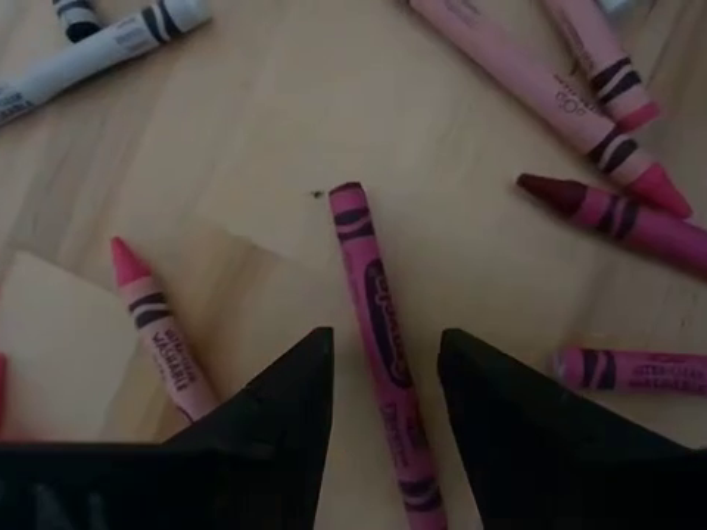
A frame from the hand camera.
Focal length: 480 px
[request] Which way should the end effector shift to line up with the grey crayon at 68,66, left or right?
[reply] left
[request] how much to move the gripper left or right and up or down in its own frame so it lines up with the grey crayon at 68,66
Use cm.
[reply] left by 8 cm, then up by 6 cm
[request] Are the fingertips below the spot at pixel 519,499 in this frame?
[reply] no
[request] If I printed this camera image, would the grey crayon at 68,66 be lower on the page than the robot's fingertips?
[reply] no
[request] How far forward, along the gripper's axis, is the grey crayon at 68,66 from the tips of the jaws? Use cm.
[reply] approx. 3 cm
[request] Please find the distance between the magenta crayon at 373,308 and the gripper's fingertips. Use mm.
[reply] approx. 12 mm
